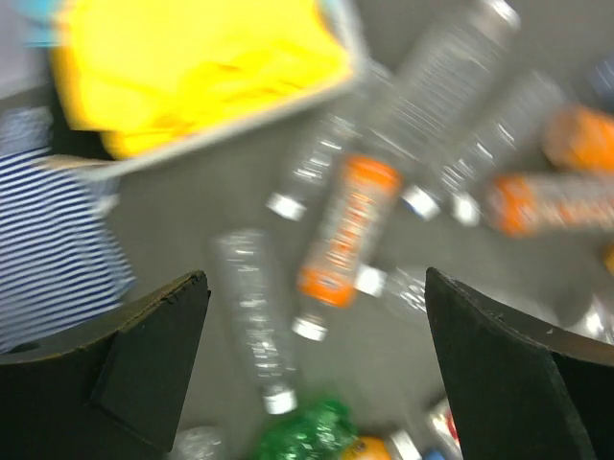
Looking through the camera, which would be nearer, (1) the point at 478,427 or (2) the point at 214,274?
(1) the point at 478,427

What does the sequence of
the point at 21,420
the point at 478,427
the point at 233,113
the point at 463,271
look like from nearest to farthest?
the point at 21,420
the point at 478,427
the point at 233,113
the point at 463,271

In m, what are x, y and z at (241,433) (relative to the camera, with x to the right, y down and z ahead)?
(-0.087, 0.249, 0.456)

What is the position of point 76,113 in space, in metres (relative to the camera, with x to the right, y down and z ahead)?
(-0.235, -0.117, 0.370)

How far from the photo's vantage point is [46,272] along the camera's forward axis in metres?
0.495

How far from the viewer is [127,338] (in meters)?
0.088

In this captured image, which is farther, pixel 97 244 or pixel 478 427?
pixel 97 244

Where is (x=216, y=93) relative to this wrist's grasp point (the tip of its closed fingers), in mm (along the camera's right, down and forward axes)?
(-96, -155, 220)

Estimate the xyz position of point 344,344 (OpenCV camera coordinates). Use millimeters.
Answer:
(40, 140, 459)

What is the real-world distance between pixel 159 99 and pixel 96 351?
13.52 inches

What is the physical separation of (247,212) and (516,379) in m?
0.433

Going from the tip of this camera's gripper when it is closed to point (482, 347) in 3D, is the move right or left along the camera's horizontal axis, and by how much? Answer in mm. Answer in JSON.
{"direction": "right", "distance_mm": 42}

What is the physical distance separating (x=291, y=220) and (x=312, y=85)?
16.9 cm

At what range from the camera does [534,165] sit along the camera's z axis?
46.2 centimetres

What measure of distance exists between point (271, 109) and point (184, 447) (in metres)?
0.388

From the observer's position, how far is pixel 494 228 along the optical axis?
45.8 centimetres

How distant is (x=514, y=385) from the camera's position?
0.261 feet

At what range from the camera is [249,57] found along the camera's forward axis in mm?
356

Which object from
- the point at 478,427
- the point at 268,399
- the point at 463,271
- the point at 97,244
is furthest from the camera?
the point at 97,244

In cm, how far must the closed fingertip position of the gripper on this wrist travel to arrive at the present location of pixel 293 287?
32.9

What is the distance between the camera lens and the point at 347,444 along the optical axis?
403 millimetres

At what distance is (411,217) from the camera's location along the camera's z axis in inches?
18.47

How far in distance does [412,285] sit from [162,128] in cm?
33.4

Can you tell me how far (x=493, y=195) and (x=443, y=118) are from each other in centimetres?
10.4

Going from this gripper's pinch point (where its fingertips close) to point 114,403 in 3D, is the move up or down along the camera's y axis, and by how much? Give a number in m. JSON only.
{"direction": "down", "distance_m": 0.019}

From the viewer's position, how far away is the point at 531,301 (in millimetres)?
444

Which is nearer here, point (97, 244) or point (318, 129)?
point (318, 129)
